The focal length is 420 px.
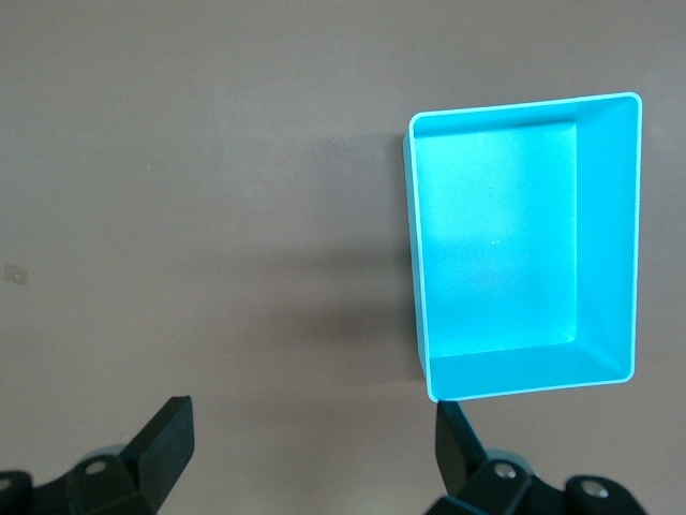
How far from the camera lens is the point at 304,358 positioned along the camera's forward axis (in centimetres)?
56.8

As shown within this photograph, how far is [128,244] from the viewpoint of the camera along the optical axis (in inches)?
21.08

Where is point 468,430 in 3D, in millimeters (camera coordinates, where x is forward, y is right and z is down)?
(125, 37, 52)

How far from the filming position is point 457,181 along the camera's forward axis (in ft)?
1.742

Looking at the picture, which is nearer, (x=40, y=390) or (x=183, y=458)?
(x=183, y=458)

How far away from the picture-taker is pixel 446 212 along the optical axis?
1.764 ft

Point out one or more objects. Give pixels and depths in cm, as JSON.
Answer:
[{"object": "box", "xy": [607, 235], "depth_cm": 49.5}]

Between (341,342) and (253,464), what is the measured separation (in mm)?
222

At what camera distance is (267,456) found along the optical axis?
59.1cm

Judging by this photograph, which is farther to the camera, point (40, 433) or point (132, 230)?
point (40, 433)

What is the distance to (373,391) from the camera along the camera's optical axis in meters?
0.578

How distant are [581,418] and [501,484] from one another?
0.606m

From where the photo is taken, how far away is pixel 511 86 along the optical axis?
51.5 cm

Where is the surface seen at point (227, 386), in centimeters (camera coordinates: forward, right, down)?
(57.2, -16.3, 17.6)

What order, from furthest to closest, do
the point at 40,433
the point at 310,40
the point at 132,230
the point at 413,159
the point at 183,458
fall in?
the point at 40,433 → the point at 132,230 → the point at 310,40 → the point at 413,159 → the point at 183,458

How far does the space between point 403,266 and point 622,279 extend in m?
0.255

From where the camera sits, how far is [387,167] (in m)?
0.527

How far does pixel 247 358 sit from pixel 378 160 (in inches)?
12.51
